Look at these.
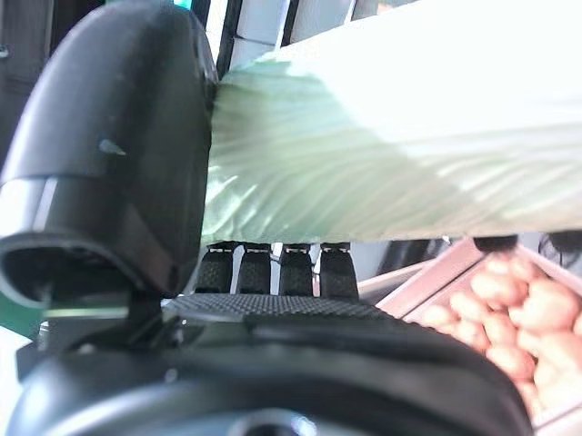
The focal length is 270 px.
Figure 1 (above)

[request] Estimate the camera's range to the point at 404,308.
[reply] 755 millimetres
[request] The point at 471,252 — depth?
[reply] 685 millimetres
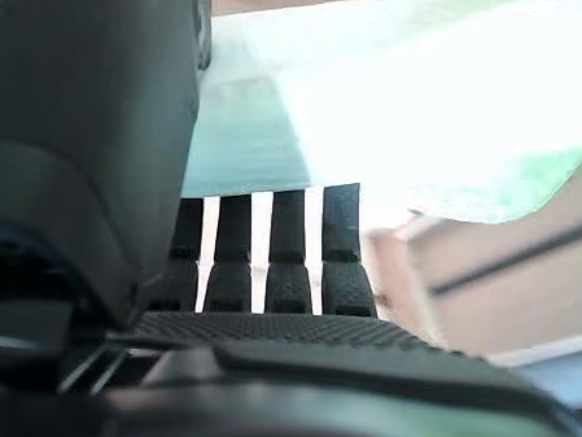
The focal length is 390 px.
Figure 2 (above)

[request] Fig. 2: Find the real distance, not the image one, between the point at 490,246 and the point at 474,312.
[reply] 54 millimetres
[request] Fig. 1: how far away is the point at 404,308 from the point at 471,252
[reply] 219 millimetres
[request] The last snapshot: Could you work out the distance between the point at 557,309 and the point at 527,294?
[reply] 20 millimetres
